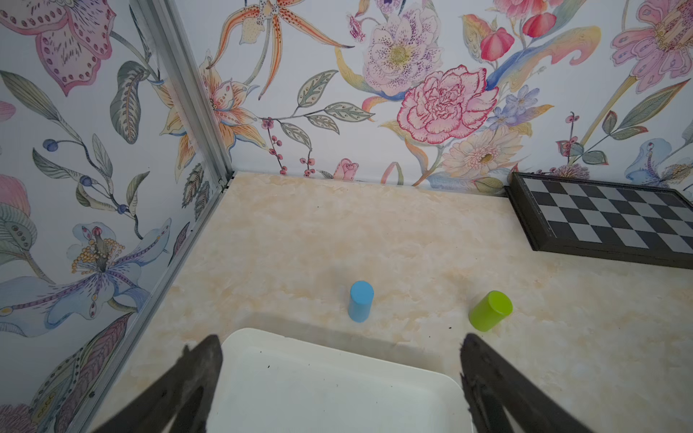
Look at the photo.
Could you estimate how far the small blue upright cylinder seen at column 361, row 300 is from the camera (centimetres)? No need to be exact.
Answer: ~30 cm
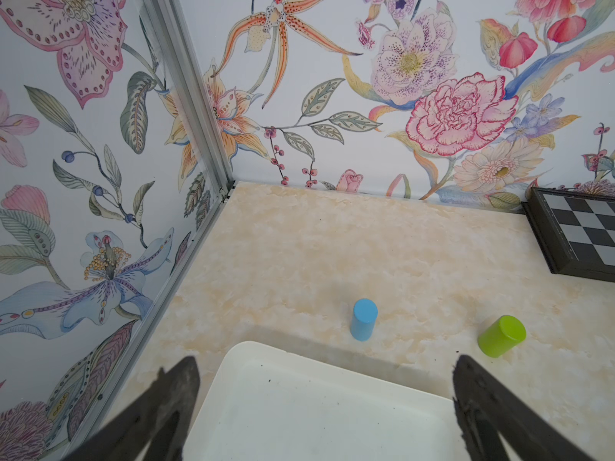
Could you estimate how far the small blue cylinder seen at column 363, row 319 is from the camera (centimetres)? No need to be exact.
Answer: ~30 cm
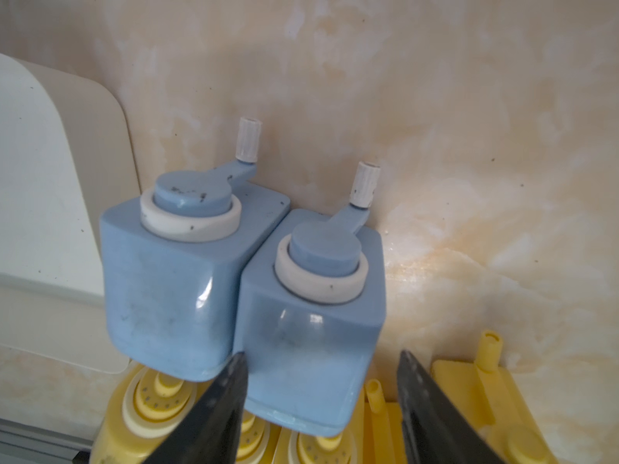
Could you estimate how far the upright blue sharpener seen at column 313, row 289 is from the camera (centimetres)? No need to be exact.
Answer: ~8 cm
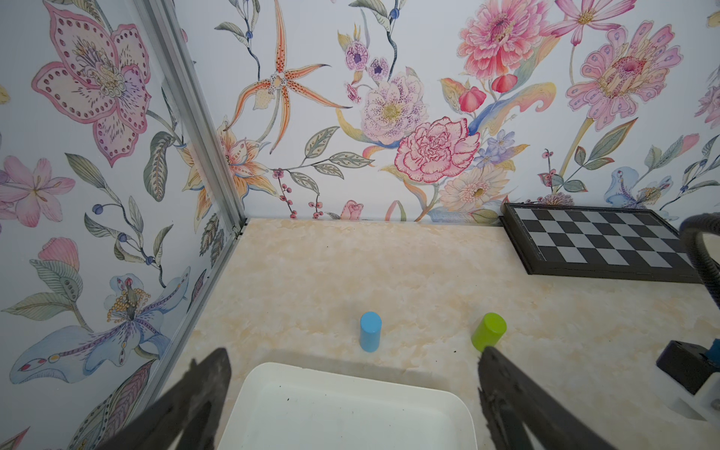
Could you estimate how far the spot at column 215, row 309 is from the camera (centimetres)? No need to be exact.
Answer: ~42 cm
